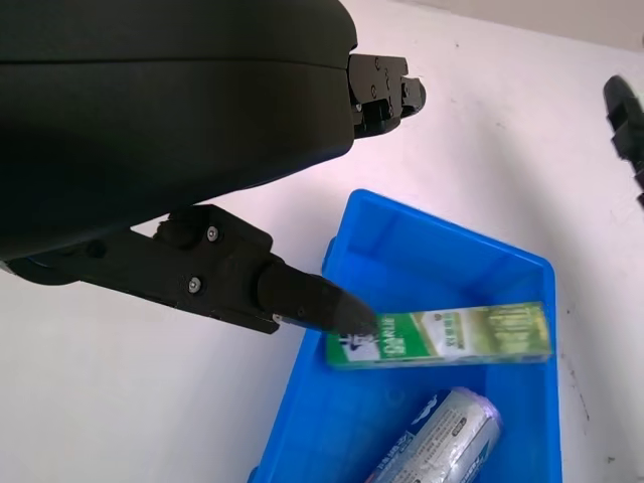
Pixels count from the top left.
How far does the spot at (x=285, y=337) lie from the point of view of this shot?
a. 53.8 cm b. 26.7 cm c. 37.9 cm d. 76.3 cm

b.

